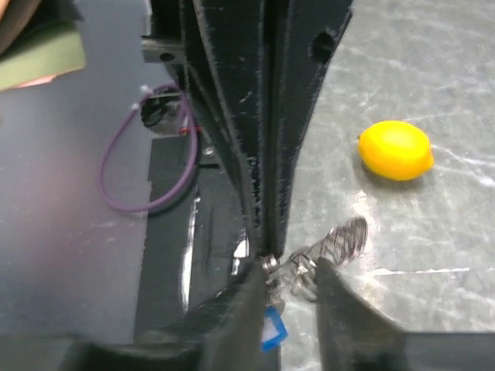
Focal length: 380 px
Fingertips to the yellow lemon at (393,147), what's the distance?
roughly 31.7 cm
